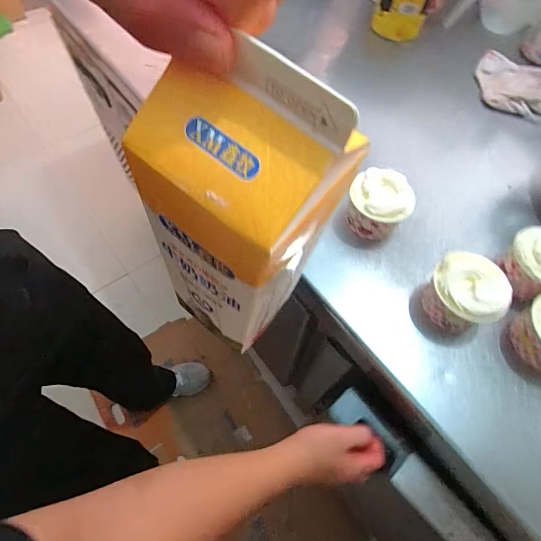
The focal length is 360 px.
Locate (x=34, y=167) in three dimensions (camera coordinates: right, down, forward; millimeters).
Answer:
(-1025, -450, 1547)

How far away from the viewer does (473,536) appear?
0.377m

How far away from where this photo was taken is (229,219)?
0.124 metres

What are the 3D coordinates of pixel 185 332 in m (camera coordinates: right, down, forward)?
(-0.297, 0.216, 1.255)

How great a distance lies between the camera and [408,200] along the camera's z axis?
43.1 centimetres

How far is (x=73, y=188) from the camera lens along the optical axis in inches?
61.14

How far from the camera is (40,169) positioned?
1.551 m

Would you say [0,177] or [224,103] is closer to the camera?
[224,103]

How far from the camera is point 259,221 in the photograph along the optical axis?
4.74 inches

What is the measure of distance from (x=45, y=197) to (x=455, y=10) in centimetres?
156.9

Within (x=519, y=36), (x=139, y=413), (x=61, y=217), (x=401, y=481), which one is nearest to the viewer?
(x=401, y=481)

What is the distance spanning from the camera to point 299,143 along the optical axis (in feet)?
0.384

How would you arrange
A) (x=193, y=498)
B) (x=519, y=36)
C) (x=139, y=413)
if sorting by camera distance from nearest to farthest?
(x=193, y=498) → (x=519, y=36) → (x=139, y=413)

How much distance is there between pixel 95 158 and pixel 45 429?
1383 mm

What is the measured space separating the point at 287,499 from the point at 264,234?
1231 mm

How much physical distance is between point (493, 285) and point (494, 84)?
1.453 ft

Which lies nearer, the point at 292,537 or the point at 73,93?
the point at 292,537

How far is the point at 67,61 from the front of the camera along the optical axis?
2.070 m

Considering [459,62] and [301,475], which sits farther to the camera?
[459,62]

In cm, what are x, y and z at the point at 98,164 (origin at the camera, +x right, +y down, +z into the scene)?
(-78.2, -48.3, 161.9)

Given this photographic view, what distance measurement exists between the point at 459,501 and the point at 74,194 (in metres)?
1.665

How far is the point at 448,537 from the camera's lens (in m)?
0.375

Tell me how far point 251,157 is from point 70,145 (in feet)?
6.107
